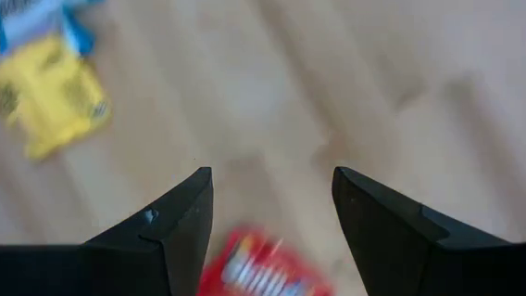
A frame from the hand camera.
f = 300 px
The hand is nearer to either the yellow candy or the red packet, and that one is the red packet.
